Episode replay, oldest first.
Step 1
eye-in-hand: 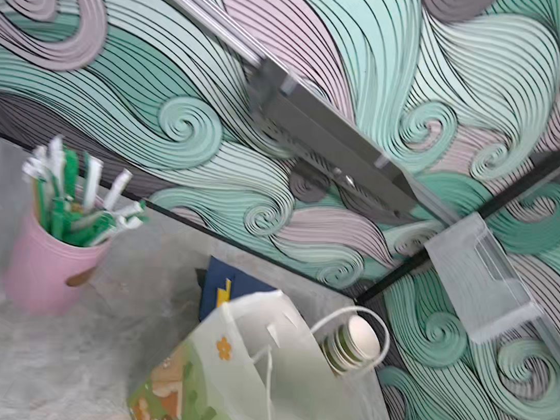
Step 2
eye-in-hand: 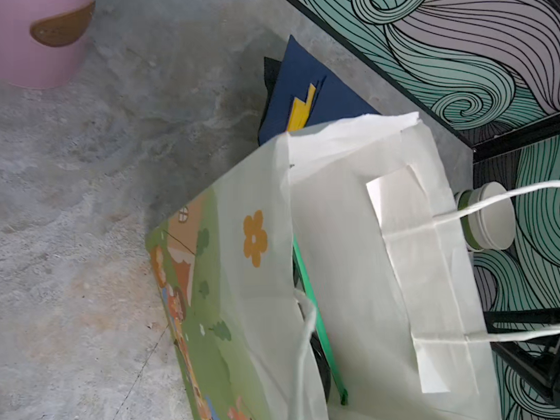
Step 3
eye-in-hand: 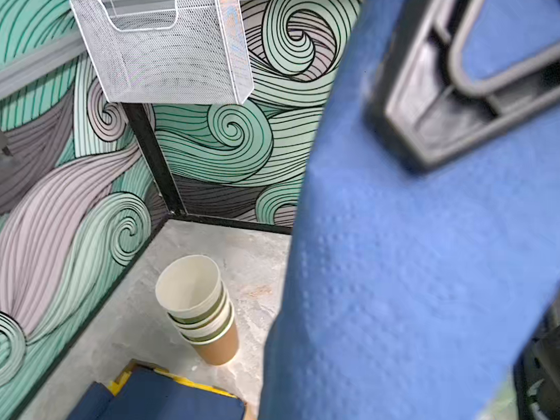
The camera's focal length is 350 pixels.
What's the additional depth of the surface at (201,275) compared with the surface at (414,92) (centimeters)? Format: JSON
{"value_cm": 39.1}
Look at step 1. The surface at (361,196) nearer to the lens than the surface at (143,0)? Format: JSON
{"value": false}
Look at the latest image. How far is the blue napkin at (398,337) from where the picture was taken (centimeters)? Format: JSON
{"value_cm": 5.3}
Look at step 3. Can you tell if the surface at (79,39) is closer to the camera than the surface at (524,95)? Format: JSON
{"value": false}
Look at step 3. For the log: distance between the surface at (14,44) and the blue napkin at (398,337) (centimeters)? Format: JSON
{"value_cm": 70.2}
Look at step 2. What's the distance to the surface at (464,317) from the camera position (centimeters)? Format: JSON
{"value_cm": 23.5}
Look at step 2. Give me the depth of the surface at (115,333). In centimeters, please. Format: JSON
{"value_cm": 32.8}
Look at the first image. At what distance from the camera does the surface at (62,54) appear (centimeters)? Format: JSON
{"value_cm": 61.3}
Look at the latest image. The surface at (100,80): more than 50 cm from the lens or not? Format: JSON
{"value": true}
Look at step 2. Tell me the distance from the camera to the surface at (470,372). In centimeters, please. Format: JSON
{"value_cm": 23.1}
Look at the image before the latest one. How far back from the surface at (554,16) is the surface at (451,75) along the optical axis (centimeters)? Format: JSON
{"value_cm": 12.6}
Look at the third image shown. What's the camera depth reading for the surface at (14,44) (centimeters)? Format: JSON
{"value_cm": 55.0}
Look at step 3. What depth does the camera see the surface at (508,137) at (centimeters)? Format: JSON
{"value_cm": 6.5}
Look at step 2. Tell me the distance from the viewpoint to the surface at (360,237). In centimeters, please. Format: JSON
{"value_cm": 26.0}
